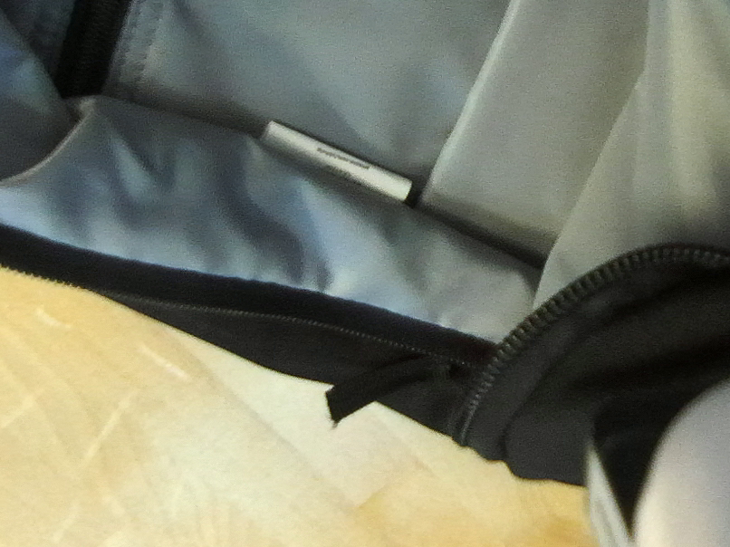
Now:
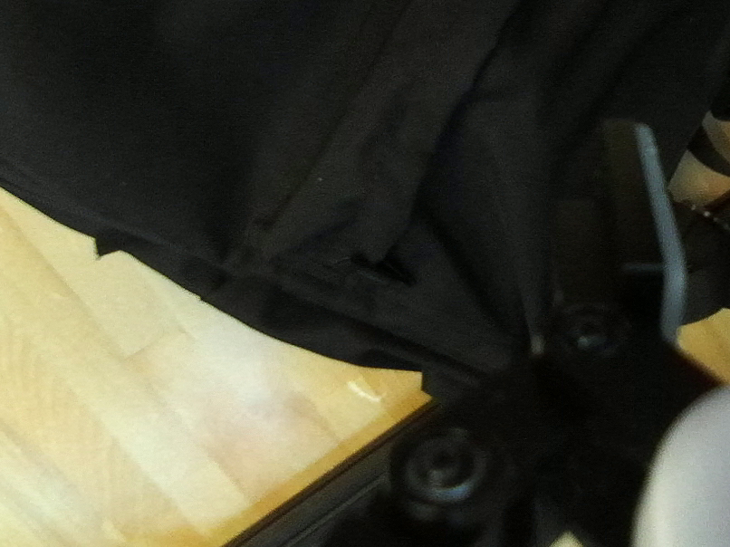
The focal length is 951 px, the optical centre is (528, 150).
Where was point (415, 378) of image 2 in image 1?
hidden
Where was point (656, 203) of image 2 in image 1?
on the gripper
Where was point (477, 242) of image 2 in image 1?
out of view
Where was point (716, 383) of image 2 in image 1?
on the gripper
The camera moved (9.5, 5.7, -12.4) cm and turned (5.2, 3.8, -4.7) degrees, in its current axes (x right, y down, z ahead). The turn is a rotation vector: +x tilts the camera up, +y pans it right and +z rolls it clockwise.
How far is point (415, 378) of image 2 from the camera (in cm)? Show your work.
In image 1: hidden, so can't triangulate
Depth ~ 52.0 cm
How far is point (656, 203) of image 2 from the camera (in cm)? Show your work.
In image 1: it moves with the camera, so can't triangulate
Depth ~ 14.0 cm
